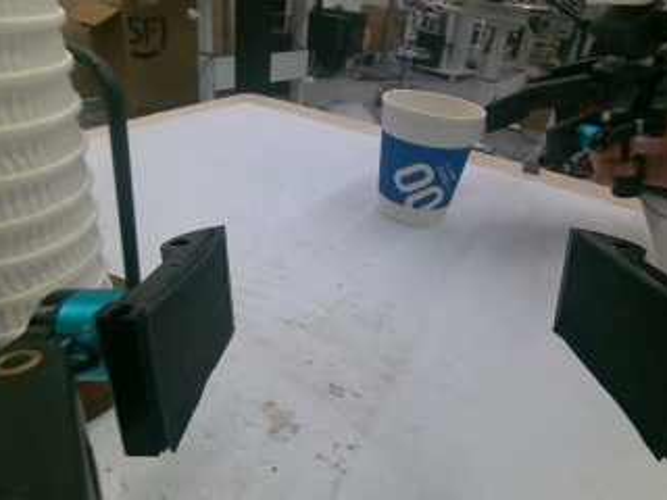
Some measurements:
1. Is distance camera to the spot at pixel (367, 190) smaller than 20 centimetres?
No.
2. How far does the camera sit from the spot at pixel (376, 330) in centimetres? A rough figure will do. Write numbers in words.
Twenty-five centimetres.
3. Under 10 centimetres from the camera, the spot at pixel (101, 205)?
No.
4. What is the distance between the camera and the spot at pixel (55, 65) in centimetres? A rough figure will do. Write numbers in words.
Fifteen centimetres.
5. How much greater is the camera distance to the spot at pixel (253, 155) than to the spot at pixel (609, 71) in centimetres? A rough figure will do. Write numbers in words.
Fourteen centimetres.
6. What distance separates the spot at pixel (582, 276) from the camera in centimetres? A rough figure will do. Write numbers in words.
Nine centimetres.
